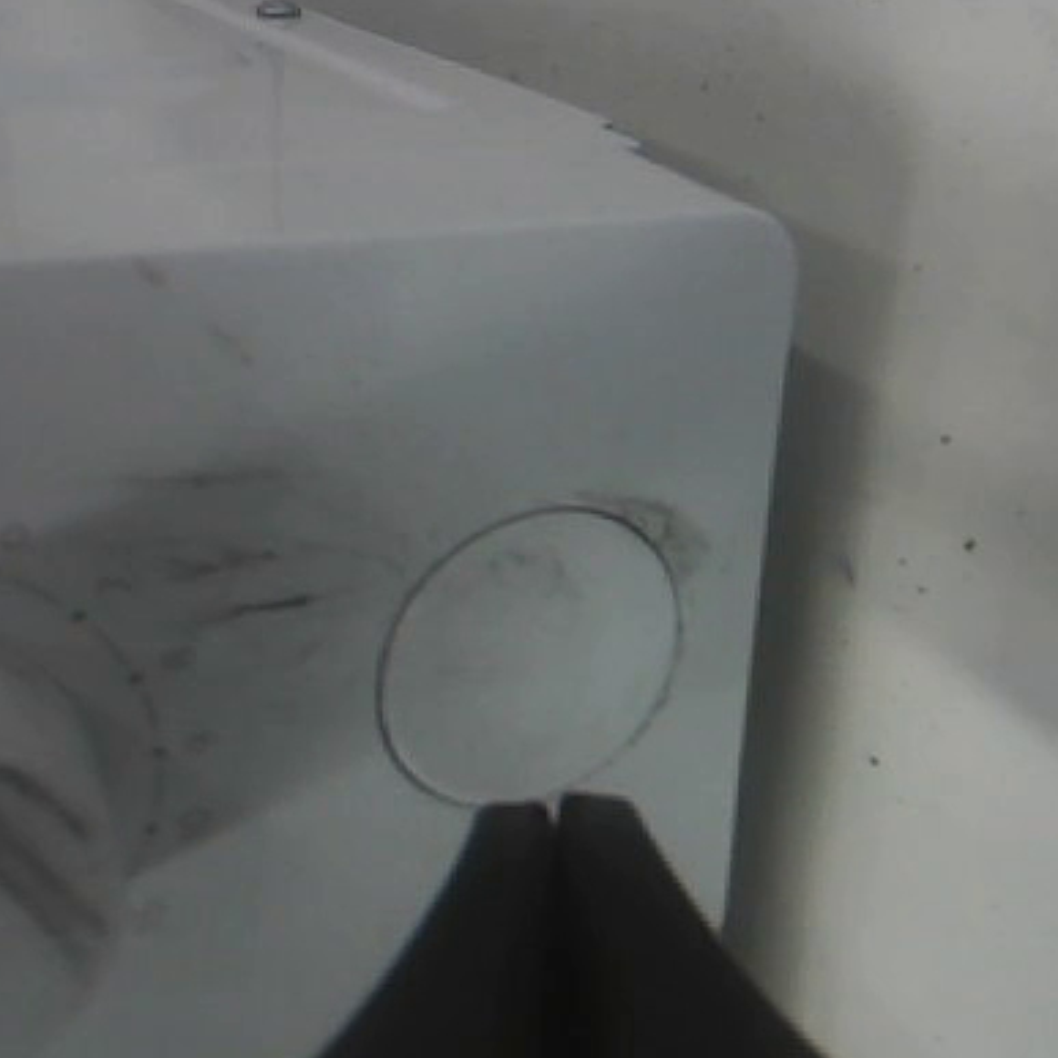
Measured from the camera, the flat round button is 14.1 centimeters away.
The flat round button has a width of 3.5 centimeters.
